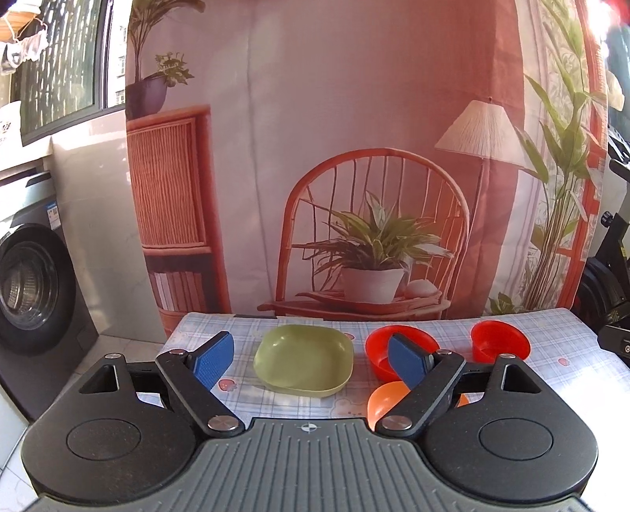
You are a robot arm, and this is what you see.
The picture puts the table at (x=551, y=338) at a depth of 18.5 inches.
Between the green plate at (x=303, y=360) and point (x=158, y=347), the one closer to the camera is the green plate at (x=303, y=360).
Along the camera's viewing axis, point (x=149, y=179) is 21.4 inches out.
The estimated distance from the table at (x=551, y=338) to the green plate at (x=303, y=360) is 21.4 inches.
